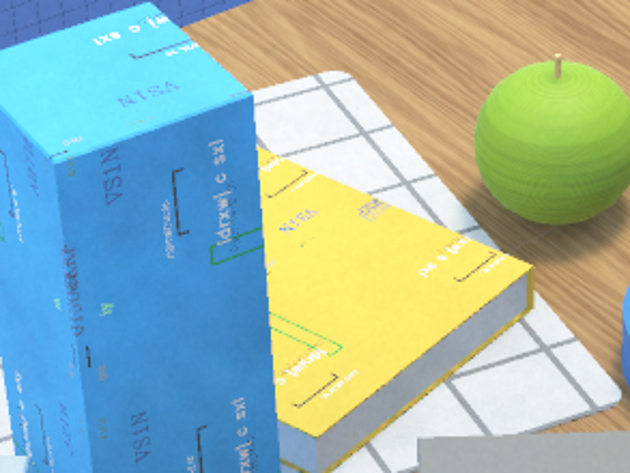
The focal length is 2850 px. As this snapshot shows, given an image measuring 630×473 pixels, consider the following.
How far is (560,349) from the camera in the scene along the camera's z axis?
108.2cm

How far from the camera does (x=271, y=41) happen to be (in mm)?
1277

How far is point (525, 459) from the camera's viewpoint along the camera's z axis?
0.960 m

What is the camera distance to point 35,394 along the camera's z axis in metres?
0.927

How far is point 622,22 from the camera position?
4.191 ft

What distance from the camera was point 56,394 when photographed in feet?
2.974
